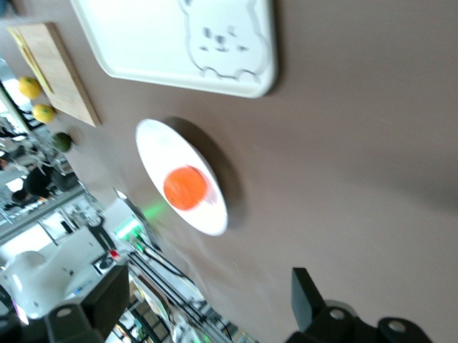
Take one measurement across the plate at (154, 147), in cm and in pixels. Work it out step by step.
Actual span ≈ 21.6 cm
Opposite edges: (141, 121), (224, 232)
Apparent span = √((224 − 141)² + (232 − 121)²) = 139 px
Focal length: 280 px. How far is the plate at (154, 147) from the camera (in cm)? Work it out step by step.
Distance = focal length × actual span / apparent span = 280 × 21.6 / 139 = 43.5 cm
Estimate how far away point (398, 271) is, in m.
0.275
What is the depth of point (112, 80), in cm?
51.5
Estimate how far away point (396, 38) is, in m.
0.176
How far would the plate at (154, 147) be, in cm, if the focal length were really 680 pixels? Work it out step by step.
Distance = focal length × actual span / apparent span = 680 × 21.6 / 139 = 105.7 cm
